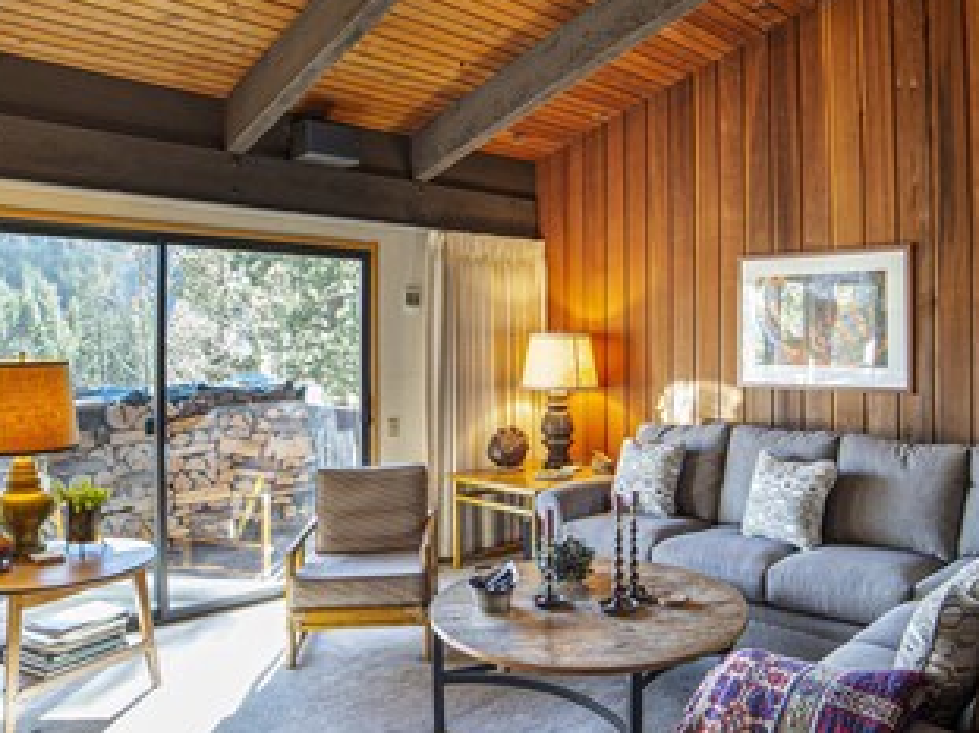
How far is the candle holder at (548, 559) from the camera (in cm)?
290.6
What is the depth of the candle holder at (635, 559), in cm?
292.8
